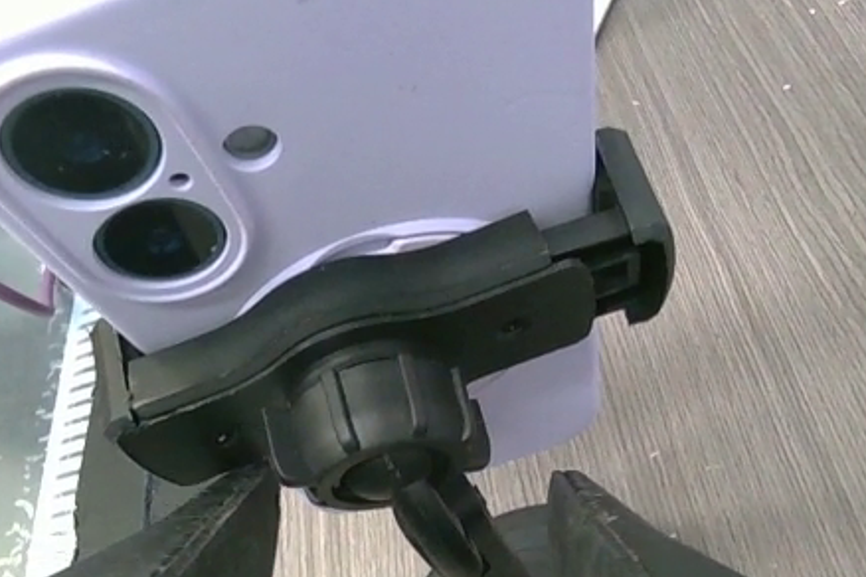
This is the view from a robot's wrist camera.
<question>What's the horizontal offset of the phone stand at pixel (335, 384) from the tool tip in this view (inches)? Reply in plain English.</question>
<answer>Approximately 0.4 in left.</answer>
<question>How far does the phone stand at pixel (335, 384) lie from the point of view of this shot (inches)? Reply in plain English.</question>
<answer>Somewhere near 4.3 in.</answer>
